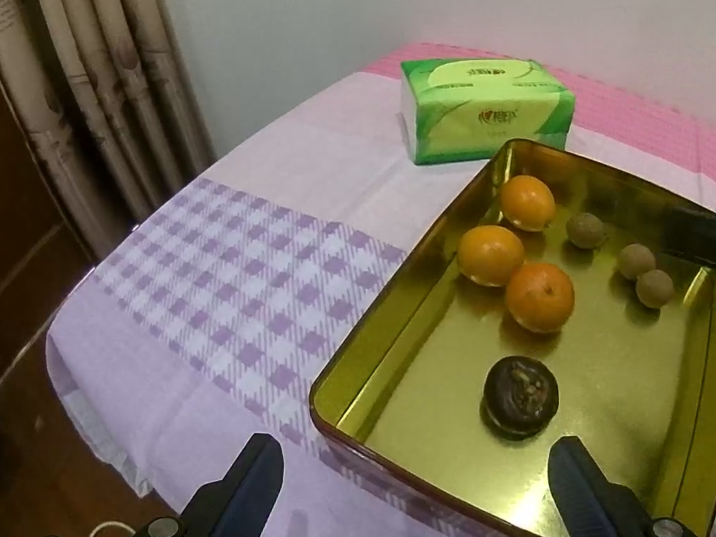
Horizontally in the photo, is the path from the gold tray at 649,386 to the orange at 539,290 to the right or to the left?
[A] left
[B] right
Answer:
A
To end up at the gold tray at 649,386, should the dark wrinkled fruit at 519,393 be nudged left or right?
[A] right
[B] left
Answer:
A
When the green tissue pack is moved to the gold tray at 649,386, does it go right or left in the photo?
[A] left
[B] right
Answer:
B
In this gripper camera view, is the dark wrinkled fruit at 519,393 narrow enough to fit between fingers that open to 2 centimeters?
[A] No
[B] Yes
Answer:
A
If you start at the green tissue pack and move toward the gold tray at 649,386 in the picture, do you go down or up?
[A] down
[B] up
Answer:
A
